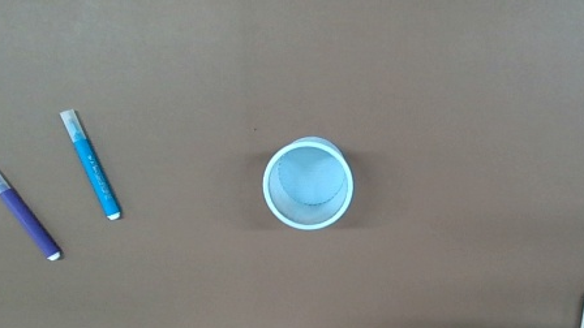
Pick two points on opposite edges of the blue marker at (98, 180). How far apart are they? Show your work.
Actual size ≈ 13.4 cm
Endpoints: (67, 111), (116, 219)
Size in pixels = √((116 − 67)² + (219 − 111)²) = 119 px
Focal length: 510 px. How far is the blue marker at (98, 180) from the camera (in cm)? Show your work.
Depth = focal length × actual size ÷ size in pixels = 510 × 13.4 ÷ 119 = 57.4 cm
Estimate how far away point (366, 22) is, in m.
0.555
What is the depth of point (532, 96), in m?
0.579
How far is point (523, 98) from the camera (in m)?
0.580
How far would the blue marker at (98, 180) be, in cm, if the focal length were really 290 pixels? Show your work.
Depth = focal length × actual size ÷ size in pixels = 290 × 13.4 ÷ 119 = 32.7 cm
